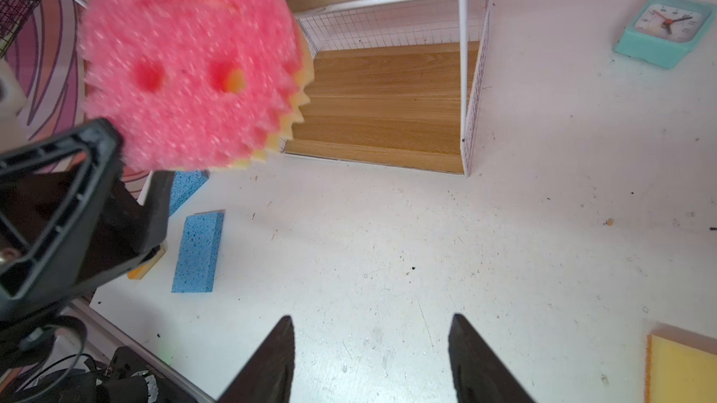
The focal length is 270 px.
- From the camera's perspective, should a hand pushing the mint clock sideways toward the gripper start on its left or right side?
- Right.
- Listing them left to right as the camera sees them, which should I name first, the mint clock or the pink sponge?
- The pink sponge.
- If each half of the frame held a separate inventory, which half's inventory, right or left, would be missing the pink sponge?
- Right.
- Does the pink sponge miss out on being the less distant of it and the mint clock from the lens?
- No.
